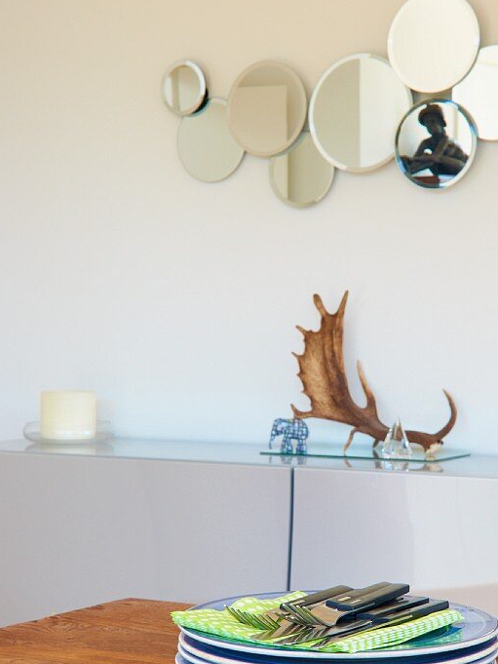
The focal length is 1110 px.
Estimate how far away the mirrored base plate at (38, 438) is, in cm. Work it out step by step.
Opposite edges: (22, 434), (114, 433)
True size ≈ 24.4 cm
Size in pixels = sqrt((114 - 22)^2 + (434 - 433)^2) = 92 px
Distance from the camera = focal length * true size / size in pixels = 1110 * 24.4 / 92 = 294.4 cm
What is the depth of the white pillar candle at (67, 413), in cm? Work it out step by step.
Opposite edges: (39, 416), (97, 416)
True size ≈ 15.2 cm
Size in pixels = 97 - 39 = 58 px
Distance from the camera = focal length * true size / size in pixels = 1110 * 15.2 / 58 = 290.9 cm
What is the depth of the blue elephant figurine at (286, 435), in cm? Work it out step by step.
Opposite edges: (269, 436), (308, 436)
True size ≈ 9.5 cm
Size in pixels = 308 - 269 = 39 px
Distance from the camera = focal length * true size / size in pixels = 1110 * 9.5 / 39 = 270.4 cm
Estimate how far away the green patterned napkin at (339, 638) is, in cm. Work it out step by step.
Opposite edges: (172, 617), (460, 622)
True size ≈ 20.5 cm
Size in pixels = sqrt((460 - 172)^2 + (622 - 617)^2) = 288 px
Distance from the camera = focal length * true size / size in pixels = 1110 * 20.5 / 288 = 79.0 cm
